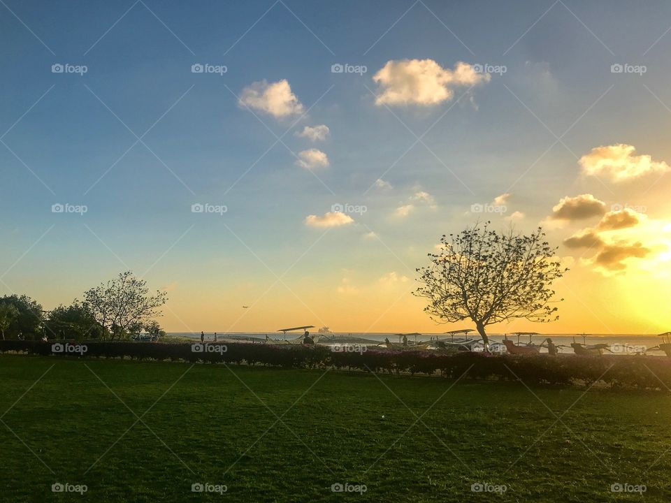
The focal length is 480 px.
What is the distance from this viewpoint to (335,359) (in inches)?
1108

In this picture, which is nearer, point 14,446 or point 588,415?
point 14,446

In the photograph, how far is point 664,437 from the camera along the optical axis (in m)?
11.0

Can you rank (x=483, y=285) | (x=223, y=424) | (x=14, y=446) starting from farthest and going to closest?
(x=483, y=285) → (x=223, y=424) → (x=14, y=446)

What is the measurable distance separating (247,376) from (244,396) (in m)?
7.43

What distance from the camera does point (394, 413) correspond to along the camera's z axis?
45.9ft

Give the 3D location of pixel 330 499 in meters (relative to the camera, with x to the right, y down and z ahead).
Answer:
(-0.07, 3.82, 7.46)

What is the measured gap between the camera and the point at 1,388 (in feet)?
60.2

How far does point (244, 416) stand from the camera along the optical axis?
44.0 ft

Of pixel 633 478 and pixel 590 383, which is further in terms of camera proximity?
pixel 590 383

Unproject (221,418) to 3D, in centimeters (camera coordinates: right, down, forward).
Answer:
(-307, 451, 1312)

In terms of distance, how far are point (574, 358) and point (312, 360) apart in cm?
1456

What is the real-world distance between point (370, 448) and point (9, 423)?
9.36 metres

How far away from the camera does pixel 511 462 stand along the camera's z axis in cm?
932

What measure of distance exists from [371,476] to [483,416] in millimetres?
6052

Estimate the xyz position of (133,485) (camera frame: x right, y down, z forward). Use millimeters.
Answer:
(-3371, 3907, 8078)

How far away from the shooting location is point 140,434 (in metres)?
11.3

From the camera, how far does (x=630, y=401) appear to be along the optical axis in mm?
16188

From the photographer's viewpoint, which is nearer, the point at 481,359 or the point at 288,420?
the point at 288,420

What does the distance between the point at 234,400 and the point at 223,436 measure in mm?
4980

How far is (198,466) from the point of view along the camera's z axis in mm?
9031

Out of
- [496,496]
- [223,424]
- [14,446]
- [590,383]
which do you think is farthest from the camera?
[590,383]

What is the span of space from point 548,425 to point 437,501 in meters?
6.24
